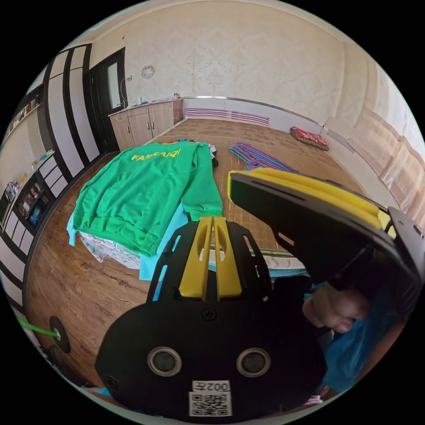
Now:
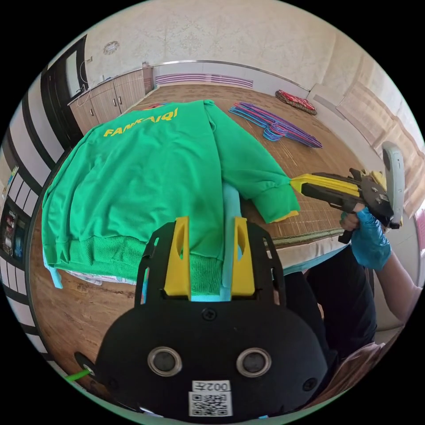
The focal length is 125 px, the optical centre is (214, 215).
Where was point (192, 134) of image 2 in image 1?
[179, 170]
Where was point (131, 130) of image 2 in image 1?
[148, 160]
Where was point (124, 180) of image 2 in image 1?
[134, 192]
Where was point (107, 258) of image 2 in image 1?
[112, 229]
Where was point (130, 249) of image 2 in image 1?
[126, 227]
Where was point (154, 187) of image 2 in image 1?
[148, 199]
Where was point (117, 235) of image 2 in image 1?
[122, 219]
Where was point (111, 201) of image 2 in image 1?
[124, 201]
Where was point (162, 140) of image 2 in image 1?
[164, 171]
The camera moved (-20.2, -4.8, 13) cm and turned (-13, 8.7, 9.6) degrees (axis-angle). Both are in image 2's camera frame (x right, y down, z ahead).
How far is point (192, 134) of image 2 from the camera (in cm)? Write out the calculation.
In image 1: (179, 170)
Lens distortion: too large to triangulate
Depth by eye ~ 29.1 cm
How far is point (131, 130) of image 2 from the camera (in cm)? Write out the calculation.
In image 1: (148, 160)
Lens distortion: too large to triangulate
Depth by eye ~ 31.9 cm
